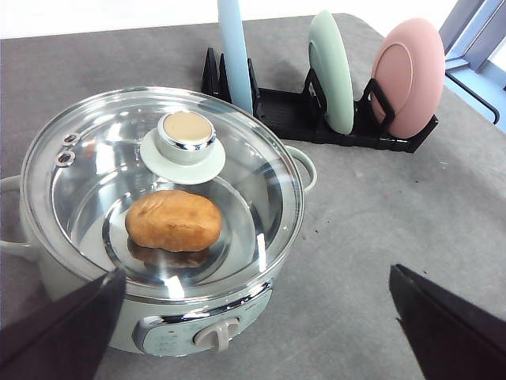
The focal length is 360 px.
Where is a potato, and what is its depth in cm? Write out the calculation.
Pixel: (175, 221)
Edge pixels: (126, 220), (220, 220)
Size in the image = 220 - 126 = 94 px
Physical size ≈ 9.1 cm
Depth = focal length · physical size / size in the image = 360 · 9.1 / 94 = 34.9 cm
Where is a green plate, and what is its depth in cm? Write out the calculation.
Pixel: (327, 55)
Edge pixels: (317, 15), (346, 133)
Size in the image = √((346 - 317)² + (133 - 15)²) = 122 px
Physical size ≈ 19.3 cm
Depth = focal length · physical size / size in the image = 360 · 19.3 / 122 = 57.0 cm
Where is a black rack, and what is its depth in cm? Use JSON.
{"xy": [294, 115], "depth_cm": 66.2}
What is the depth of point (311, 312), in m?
0.43
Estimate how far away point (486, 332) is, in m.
0.08
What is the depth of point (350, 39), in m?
0.96
